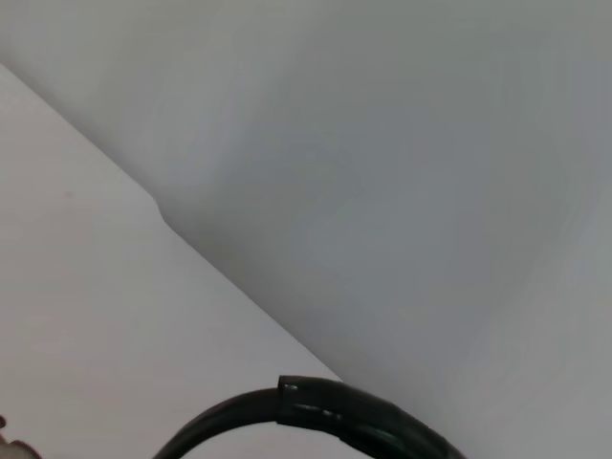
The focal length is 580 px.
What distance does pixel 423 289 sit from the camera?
1.526ft

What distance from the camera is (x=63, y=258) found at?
0.408 metres

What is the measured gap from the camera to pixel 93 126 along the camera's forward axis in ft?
1.993

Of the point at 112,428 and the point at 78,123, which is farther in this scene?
the point at 78,123

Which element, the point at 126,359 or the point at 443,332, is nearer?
the point at 126,359

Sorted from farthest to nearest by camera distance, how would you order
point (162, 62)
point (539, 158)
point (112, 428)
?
point (162, 62) → point (539, 158) → point (112, 428)

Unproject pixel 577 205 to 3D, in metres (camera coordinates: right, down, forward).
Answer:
(0.186, -0.018, 0.412)

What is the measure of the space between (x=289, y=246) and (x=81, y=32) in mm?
320

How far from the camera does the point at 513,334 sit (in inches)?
17.29

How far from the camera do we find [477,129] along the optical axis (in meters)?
0.436

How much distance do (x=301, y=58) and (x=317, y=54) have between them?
15mm

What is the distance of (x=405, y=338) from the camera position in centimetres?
47.5

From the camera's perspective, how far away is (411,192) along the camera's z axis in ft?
1.516

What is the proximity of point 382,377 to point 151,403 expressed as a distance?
21.7 cm

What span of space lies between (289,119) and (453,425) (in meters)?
0.288

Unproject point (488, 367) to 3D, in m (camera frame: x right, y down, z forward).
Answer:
(0.135, 0.106, 0.450)

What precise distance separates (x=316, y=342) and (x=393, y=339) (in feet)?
0.230

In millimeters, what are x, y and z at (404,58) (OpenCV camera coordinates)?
(72, -135, 455)

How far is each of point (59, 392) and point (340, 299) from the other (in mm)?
249

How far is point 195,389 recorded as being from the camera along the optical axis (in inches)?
14.16

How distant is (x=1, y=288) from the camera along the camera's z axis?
1.146 feet

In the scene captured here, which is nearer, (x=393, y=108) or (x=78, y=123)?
(x=393, y=108)

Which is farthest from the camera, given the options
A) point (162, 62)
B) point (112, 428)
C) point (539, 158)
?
point (162, 62)
